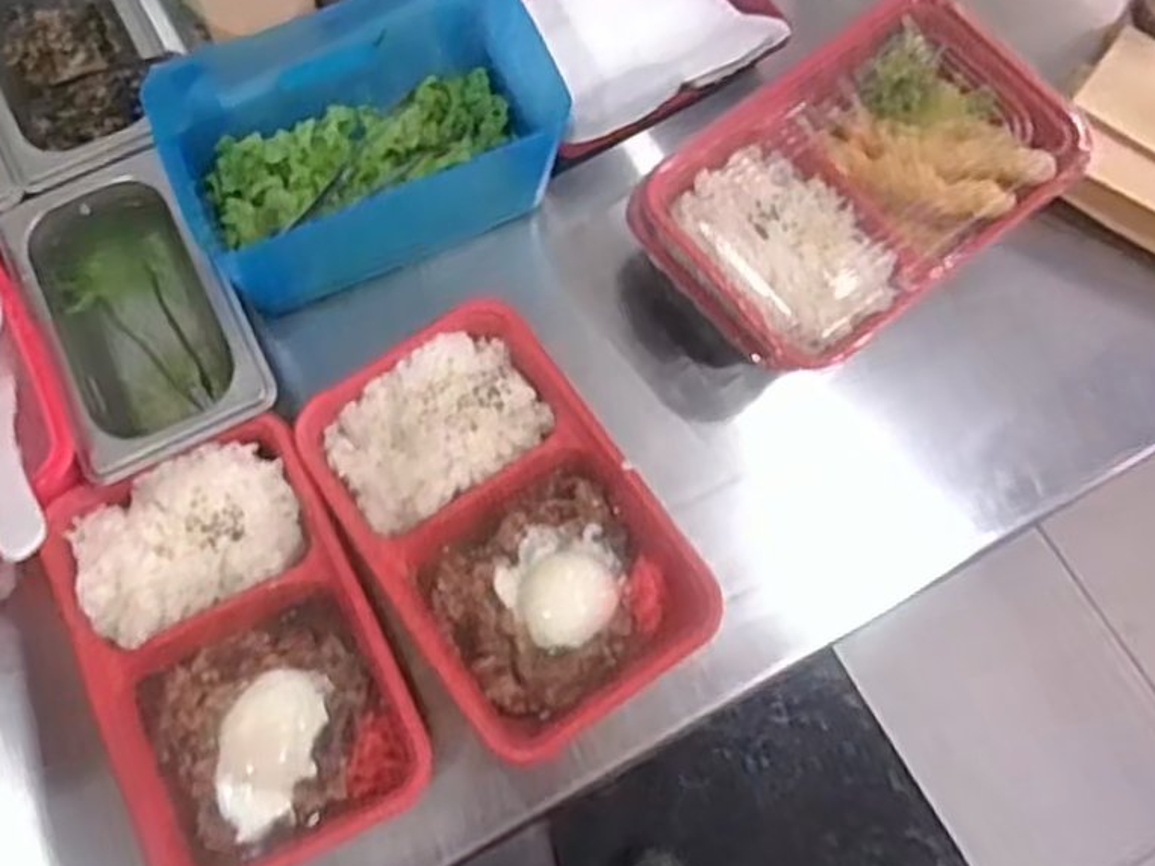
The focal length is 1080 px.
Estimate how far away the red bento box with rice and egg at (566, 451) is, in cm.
57.2
